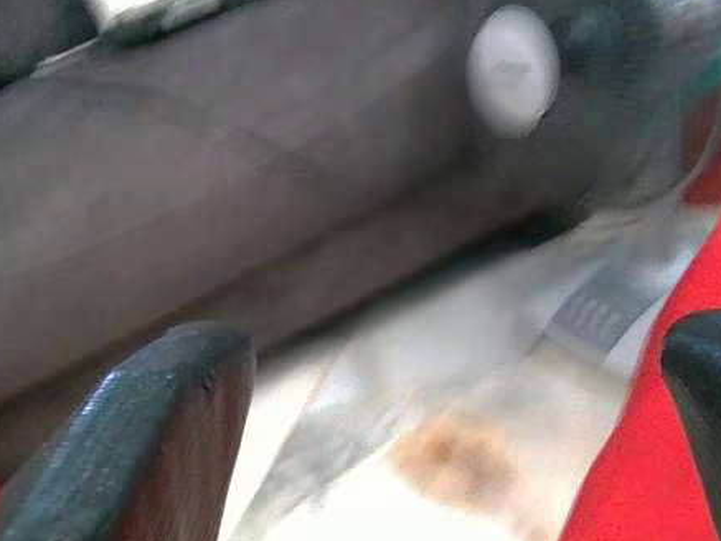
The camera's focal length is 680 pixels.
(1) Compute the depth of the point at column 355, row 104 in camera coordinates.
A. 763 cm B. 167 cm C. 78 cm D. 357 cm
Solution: C.
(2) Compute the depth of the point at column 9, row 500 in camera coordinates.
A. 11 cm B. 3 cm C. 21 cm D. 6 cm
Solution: D.
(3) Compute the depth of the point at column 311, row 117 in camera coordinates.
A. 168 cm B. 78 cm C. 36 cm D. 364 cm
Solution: B.
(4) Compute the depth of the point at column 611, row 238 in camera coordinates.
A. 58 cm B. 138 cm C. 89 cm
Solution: C.
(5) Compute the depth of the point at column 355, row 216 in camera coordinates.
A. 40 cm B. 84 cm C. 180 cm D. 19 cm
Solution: B.
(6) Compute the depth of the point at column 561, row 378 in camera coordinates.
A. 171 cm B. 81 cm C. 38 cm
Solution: B.
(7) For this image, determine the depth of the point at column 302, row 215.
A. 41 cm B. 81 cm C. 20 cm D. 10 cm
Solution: B.
